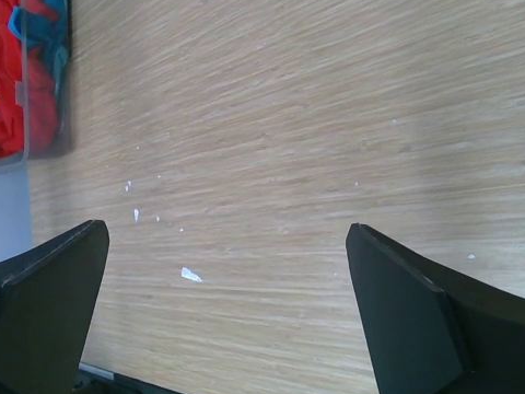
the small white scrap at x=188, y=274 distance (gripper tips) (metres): 0.37
